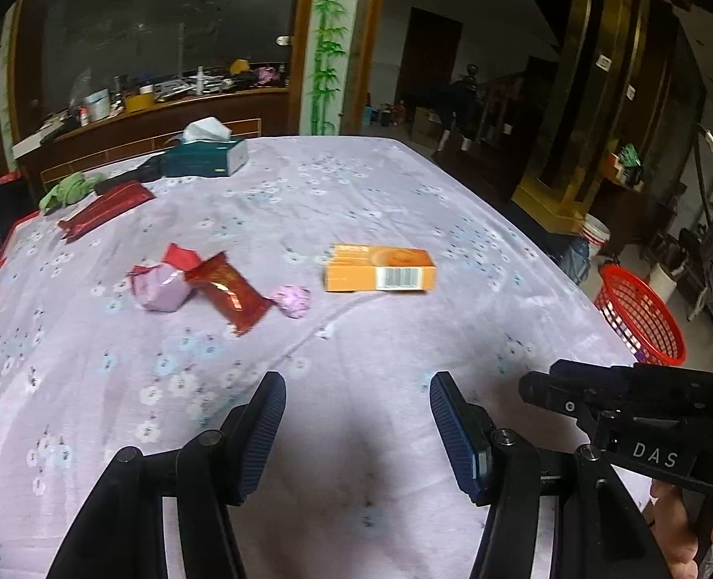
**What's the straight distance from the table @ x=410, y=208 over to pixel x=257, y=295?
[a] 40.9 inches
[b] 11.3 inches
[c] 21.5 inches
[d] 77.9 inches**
[b]

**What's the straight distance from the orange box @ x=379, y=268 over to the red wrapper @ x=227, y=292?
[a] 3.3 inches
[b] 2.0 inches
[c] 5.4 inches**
[c]

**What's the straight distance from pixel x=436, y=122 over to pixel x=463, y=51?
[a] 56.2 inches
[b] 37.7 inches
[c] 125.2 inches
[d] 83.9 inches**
[d]

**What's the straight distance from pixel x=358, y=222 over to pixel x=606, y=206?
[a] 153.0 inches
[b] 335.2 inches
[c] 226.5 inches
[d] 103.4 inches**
[d]

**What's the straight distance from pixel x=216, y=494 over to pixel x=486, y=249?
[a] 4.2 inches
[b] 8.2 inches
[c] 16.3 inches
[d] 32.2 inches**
[c]

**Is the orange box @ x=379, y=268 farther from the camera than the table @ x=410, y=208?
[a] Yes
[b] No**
[b]

